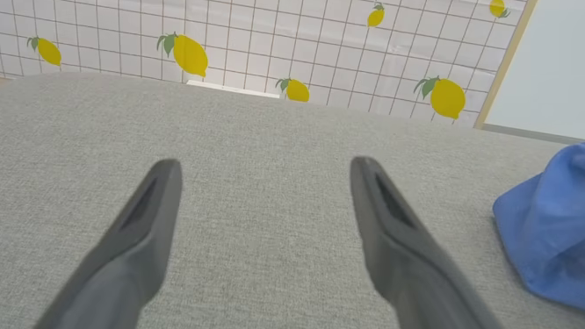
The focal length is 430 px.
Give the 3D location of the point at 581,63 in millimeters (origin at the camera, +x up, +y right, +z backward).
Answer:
(261, 739, -1149)

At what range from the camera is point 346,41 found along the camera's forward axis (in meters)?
0.930

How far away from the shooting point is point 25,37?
3.019 ft

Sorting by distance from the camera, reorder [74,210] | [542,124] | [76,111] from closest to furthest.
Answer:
1. [74,210]
2. [76,111]
3. [542,124]

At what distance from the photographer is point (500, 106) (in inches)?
47.75

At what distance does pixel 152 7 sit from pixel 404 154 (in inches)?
28.23

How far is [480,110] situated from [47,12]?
1002 mm

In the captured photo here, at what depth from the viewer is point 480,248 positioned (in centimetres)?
29.8

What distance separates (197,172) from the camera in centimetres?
31.4

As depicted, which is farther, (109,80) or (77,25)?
(77,25)

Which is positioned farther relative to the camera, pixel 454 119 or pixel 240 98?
pixel 454 119

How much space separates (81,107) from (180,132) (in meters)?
0.102

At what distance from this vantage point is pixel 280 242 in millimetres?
269

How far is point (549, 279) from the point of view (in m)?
0.269

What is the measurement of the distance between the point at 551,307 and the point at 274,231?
0.168 meters

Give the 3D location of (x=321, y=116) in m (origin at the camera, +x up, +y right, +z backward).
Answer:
(0.049, 0.029, -0.432)

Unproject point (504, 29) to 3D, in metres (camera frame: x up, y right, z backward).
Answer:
(0.281, 0.437, -0.914)

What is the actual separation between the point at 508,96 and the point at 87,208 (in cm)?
118.5

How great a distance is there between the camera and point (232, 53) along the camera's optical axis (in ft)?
3.092

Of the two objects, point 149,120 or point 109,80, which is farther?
point 109,80

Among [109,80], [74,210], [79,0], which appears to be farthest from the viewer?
[79,0]

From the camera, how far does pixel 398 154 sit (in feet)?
1.275

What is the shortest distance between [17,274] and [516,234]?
0.298 m
